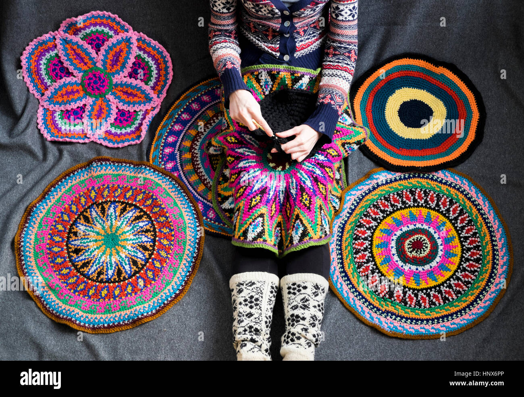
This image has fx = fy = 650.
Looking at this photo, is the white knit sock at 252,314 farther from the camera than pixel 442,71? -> no
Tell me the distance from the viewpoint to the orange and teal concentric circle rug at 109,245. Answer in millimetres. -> 1979 millimetres
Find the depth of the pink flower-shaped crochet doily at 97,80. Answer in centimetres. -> 216.0 centimetres
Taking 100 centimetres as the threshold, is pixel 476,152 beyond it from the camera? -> yes
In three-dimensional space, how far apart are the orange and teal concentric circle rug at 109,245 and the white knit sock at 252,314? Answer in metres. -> 0.517 metres
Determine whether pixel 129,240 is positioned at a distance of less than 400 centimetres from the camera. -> yes
